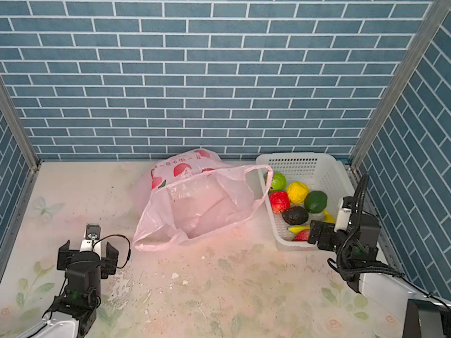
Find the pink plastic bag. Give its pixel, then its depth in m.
(192, 195), 1.133 m
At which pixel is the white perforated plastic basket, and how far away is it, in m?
(321, 172), 1.161 m
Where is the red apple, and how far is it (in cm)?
(279, 201), 103.8 cm
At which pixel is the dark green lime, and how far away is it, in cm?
(315, 201), 106.8 cm
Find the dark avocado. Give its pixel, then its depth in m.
(295, 215), 1.020 m
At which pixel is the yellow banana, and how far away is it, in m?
(291, 229), 1.017 m
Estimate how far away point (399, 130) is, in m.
1.04
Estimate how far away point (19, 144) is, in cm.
118.4
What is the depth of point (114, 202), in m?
1.12
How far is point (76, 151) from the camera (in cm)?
125.2
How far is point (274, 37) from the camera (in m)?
0.93
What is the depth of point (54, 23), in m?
0.90
